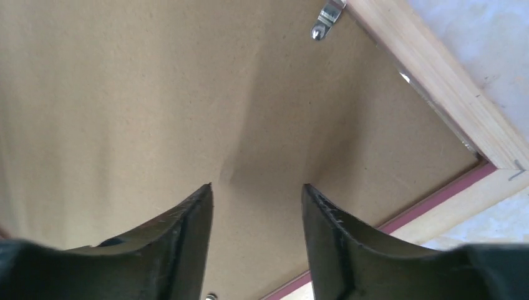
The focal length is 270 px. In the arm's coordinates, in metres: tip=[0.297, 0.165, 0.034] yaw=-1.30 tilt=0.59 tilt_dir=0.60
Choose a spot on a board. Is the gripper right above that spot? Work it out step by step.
Board: at (125, 94)
Going straight down, the gripper lands at: (264, 175)
Offset right in the picture ≈ -0.090 m
Offset up in the picture ≈ 0.048 m
Picture right, in the arm's axes = (cos(yaw), sin(yaw)) = (cos(-1.30), sin(-1.30)) = (0.267, -0.964)
Picture up, in the arm's axes = (-sin(yaw), cos(yaw)) = (0.964, 0.267)
Move = offset right · picture right + offset up · picture up = -0.090 · (0.267, -0.964) + 0.048 · (0.964, 0.267) = (0.022, 0.100) m
New position = tip + move = (0.297, 0.165) + (0.022, 0.100) = (0.319, 0.265) m
Distance to move = √(0.022² + 0.100²) = 0.102 m
Lined up (within 0.02 m)? 0.102 ≥ 0.02, so no
